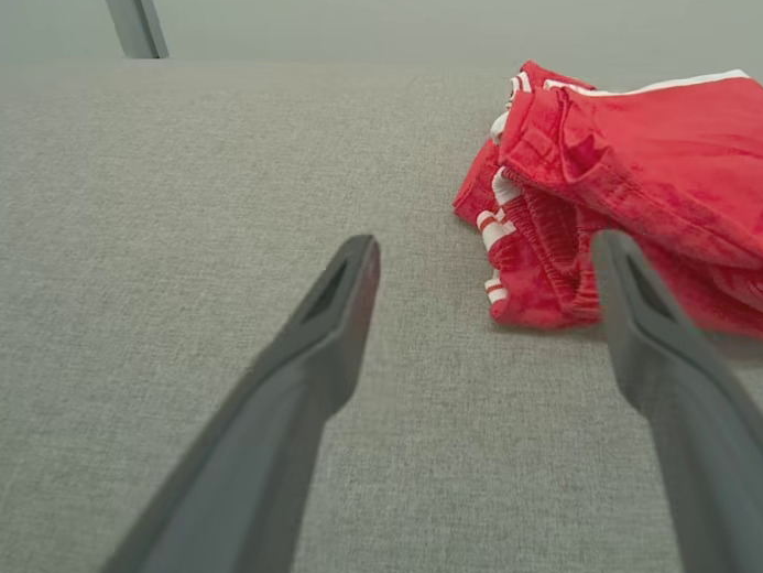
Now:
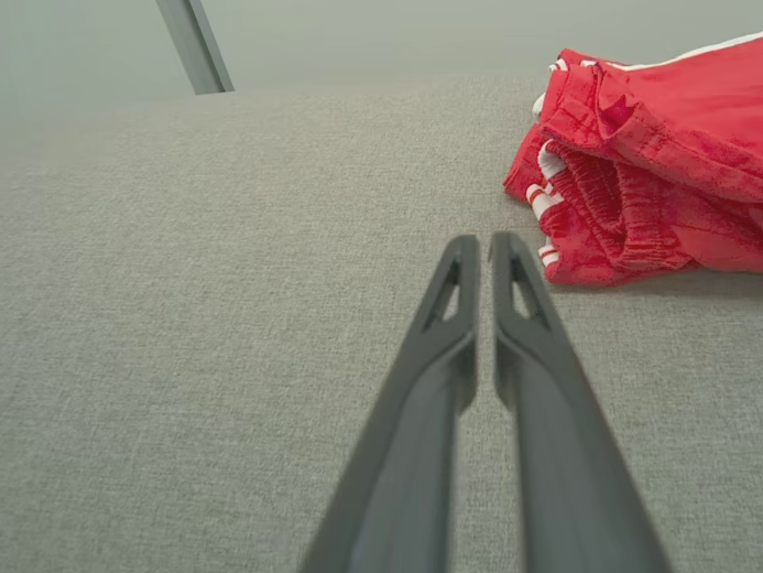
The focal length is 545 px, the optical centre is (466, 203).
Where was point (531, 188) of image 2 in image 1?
[482, 215]
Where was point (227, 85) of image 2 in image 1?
[161, 50]
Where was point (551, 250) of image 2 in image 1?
[497, 285]
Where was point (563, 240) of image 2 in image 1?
[512, 276]
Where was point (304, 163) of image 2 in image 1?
[235, 156]
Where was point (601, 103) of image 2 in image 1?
[566, 137]
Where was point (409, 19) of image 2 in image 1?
[365, 0]
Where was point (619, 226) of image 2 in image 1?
[573, 270]
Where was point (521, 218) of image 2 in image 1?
[468, 244]
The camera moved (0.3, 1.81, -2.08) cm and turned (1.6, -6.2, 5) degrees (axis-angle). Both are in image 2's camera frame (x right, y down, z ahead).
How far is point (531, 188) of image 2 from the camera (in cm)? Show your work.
Match in image 1: (482, 215)
Lens distortion: small
With the camera's turn undone = (482, 215) rotated by (-1.6, 6.2, -5) degrees = (543, 226)
Parallax in y = 226 - 188 = 38 px
Pixels from centre = 226 - 203 = 23 px
Depth = (focal length · move down - pixels from centre · move ahead) / parallax = (545 · 1.81 - 23 · (-2.08)) / 38 = (986.45 - (-47.84)) / 38 = 1034.29 / 38 = 27.2 cm
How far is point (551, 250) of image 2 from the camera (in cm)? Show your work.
Match in image 1: (497, 285)
Lens distortion: small
With the camera's turn undone = (497, 285) rotated by (-1.6, 6.2, -5) degrees = (565, 296)
Parallax in y = 296 - 250 = 46 px
Pixels from centre = 296 - 203 = 93 px
Depth = (focal length · move down - pixels from centre · move ahead) / parallax = (545 · 1.81 - 93 · (-2.08)) / 46 = (986.45 - (-193.44)) / 46 = 1179.89 / 46 = 25.6 cm
